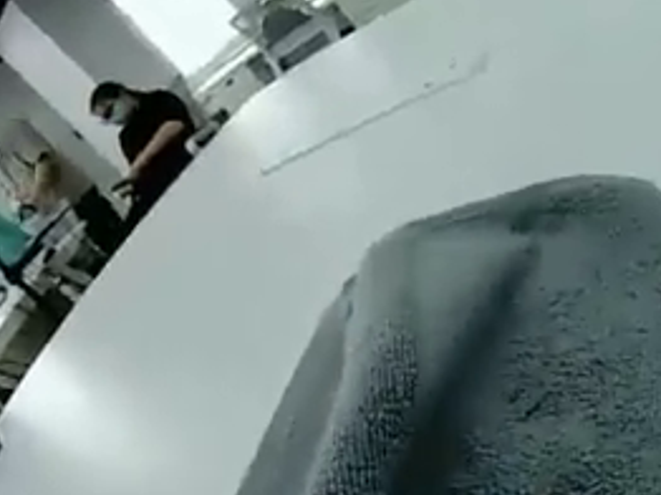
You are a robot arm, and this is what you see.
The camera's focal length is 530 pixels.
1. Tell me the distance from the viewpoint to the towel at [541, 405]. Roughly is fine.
Around 138 millimetres
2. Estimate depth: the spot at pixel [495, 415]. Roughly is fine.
Around 142 millimetres
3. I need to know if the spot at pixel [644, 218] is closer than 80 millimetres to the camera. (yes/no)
No
